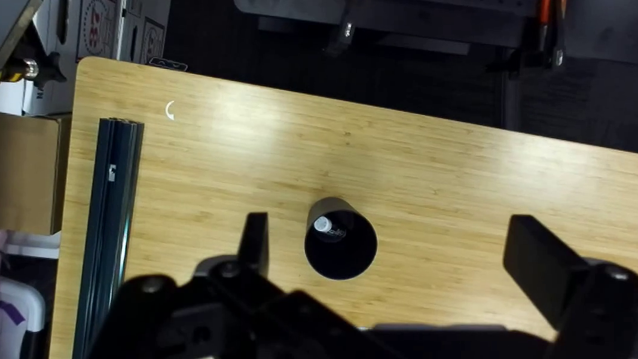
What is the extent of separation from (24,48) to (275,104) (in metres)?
0.305

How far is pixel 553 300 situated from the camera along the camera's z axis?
13.3 cm

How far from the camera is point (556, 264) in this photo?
131 mm

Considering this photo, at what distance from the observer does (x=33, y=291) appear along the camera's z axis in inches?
36.68

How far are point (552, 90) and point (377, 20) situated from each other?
41.07 inches

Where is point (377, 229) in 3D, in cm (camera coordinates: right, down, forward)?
(8.7, 7.4, 65.6)

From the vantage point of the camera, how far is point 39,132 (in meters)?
0.757

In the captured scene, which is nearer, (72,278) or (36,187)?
(72,278)

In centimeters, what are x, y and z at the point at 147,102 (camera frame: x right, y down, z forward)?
(-24.1, -10.8, 61.0)

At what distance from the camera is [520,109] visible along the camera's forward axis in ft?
4.634

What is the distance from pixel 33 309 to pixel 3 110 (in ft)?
1.602

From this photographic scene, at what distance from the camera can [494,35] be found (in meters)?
0.605

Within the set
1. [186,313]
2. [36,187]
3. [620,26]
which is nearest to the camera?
[186,313]

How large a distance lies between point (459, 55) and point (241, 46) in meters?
0.680

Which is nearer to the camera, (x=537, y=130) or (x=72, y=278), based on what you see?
(x=72, y=278)

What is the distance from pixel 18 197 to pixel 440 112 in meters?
1.152

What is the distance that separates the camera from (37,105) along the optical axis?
2.324 ft

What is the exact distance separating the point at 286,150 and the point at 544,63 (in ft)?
1.200

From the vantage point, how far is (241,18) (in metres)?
1.325

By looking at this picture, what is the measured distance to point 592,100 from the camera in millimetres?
1416

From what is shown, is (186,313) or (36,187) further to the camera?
(36,187)

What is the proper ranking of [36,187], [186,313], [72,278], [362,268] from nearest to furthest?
[186,313]
[362,268]
[72,278]
[36,187]

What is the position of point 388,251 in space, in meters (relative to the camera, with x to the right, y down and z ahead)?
(0.105, 0.107, 0.662)
